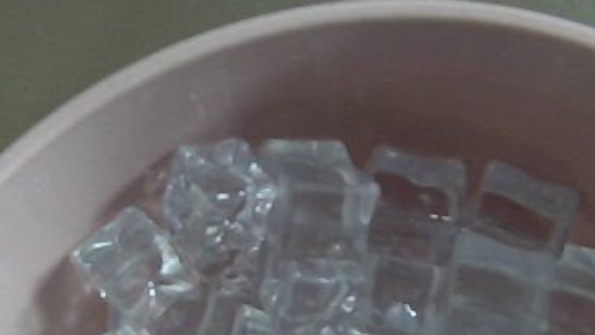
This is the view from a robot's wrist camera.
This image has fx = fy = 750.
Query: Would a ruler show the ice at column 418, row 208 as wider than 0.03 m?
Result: Nope
